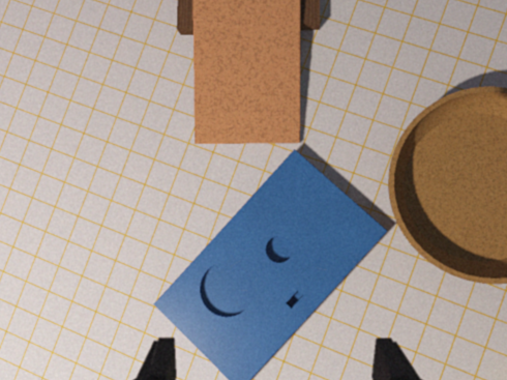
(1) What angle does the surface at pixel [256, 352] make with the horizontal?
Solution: 0 deg
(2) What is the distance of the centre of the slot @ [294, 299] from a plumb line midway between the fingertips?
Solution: 0.6 cm
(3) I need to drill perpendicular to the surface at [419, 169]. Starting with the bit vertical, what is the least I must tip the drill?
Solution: 0 deg
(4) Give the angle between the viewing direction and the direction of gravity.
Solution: 9 deg
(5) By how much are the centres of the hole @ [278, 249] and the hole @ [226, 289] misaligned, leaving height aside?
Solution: 4.5 cm
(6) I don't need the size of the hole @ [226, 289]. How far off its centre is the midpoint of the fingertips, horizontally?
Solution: 4.7 cm
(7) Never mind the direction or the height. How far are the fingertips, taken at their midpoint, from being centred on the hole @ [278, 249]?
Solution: 2.9 cm
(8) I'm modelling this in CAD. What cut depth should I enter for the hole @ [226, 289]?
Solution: 0.5 cm
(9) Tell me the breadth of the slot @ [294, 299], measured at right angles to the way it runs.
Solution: 0.5 cm
